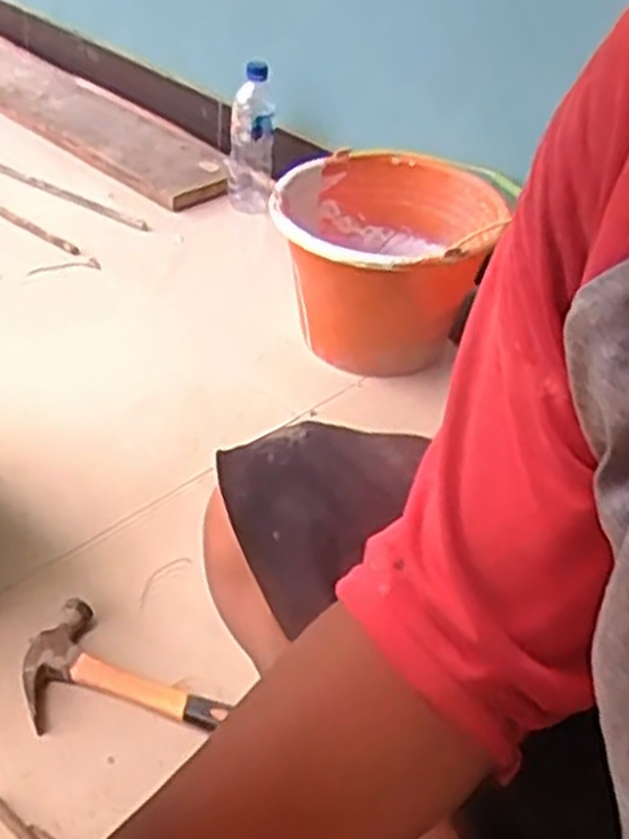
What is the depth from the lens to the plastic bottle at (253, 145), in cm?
142.4
